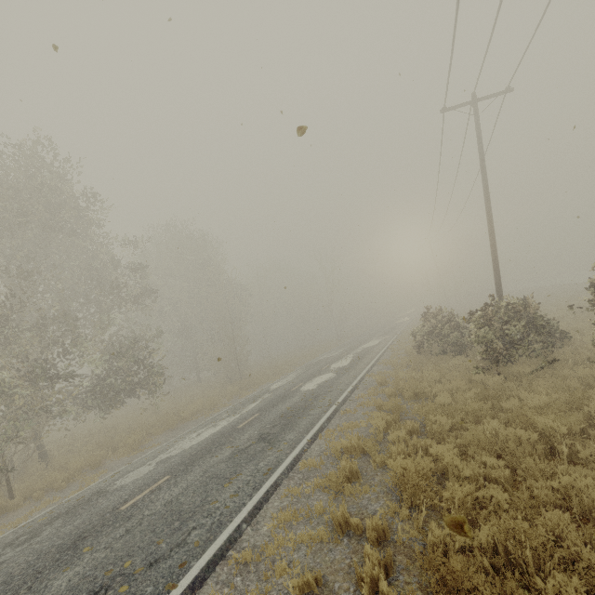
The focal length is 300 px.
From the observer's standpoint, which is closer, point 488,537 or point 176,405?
point 488,537

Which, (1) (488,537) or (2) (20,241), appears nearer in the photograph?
(1) (488,537)

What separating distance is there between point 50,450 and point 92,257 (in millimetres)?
10915

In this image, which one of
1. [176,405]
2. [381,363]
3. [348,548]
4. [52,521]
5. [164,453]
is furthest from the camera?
[176,405]

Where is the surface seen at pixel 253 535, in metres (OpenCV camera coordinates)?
(-0.83, 4.46, 5.57)

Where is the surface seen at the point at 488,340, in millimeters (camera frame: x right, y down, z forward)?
(6728, 1522, 10477)

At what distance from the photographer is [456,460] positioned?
18.2 ft

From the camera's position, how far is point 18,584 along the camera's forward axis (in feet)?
18.1

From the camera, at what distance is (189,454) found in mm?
10328

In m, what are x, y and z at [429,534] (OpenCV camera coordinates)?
(1.91, 3.41, 4.29)

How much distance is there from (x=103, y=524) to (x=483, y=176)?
60.6ft

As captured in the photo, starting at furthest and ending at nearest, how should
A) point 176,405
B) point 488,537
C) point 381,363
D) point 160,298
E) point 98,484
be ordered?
point 160,298
point 176,405
point 381,363
point 98,484
point 488,537

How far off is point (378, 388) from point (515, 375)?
525cm

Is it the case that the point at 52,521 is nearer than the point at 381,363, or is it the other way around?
the point at 52,521

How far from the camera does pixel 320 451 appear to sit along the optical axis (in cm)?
848

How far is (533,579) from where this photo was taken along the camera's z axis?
324cm

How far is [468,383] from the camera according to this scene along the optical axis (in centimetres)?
1062

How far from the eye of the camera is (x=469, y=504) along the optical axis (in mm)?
4574

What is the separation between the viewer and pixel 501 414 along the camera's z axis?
7.77 m

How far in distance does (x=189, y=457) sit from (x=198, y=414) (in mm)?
8783

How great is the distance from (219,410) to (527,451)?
1514 centimetres
